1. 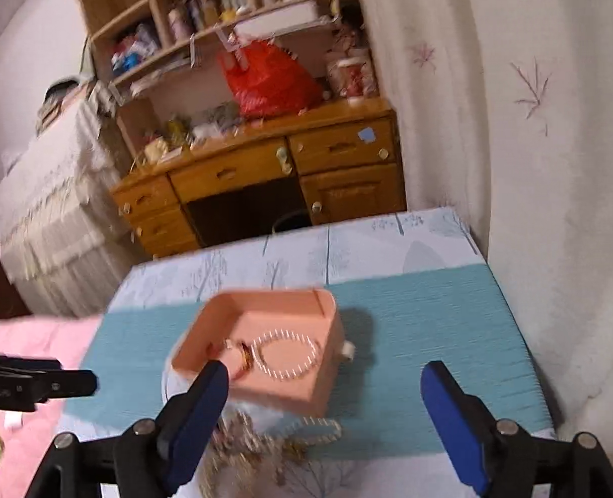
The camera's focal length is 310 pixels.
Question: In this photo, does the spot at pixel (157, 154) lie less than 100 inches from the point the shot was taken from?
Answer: Yes.

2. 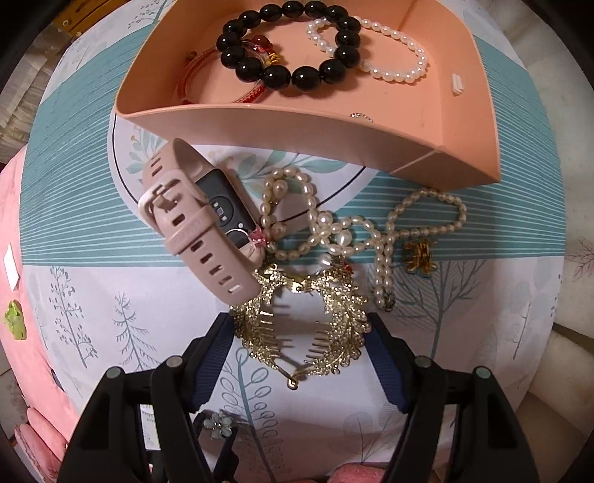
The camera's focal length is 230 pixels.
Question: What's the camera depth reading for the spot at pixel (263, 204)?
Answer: 4.1 inches or so.

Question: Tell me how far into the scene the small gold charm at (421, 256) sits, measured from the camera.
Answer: Depth: 4.3 inches.

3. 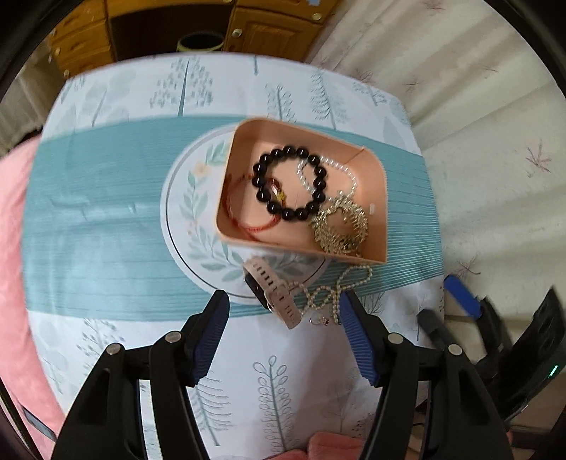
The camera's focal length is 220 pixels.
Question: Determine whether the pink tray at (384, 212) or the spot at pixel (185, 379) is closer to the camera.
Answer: The spot at pixel (185, 379) is closer to the camera.

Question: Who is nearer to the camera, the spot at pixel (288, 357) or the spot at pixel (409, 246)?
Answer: The spot at pixel (288, 357).

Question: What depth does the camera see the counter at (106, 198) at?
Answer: Looks like 6.9 inches.

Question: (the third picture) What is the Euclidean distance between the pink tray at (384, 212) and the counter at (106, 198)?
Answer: It's about 12.1 inches.

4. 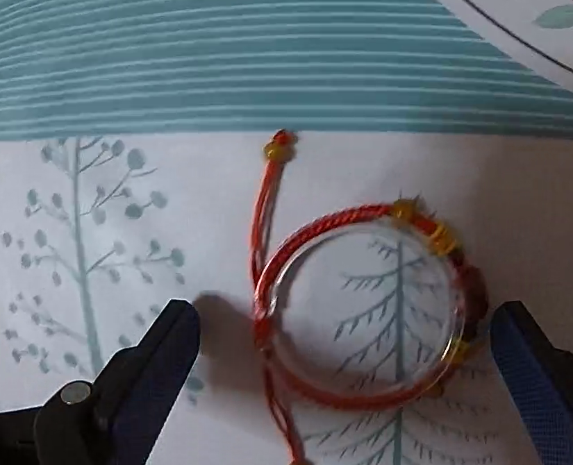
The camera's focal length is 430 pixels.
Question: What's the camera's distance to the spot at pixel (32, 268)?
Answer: Roughly 5.4 inches from the viewpoint.

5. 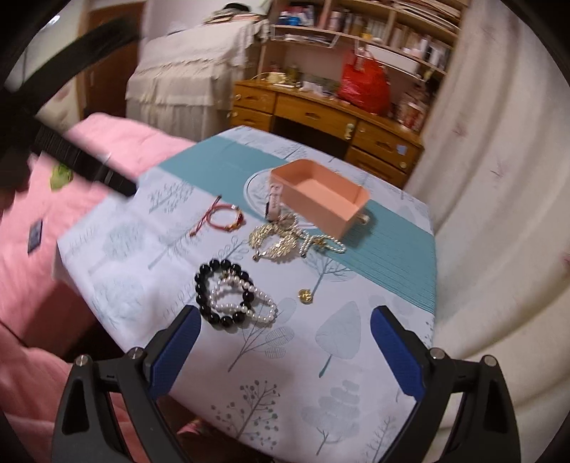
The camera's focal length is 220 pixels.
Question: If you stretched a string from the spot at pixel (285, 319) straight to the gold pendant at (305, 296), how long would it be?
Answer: My estimate is 1.7 inches.

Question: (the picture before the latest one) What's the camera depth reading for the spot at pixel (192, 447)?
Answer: Roughly 5.1 inches.

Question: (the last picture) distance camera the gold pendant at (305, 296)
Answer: Looks like 11.3 inches.

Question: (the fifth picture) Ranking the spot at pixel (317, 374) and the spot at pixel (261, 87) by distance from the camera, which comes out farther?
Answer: I think the spot at pixel (261, 87).

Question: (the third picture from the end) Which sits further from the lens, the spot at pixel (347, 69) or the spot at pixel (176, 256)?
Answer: The spot at pixel (347, 69) lies farther out.

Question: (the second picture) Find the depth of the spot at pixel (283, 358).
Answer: Looks like 4.6 inches.

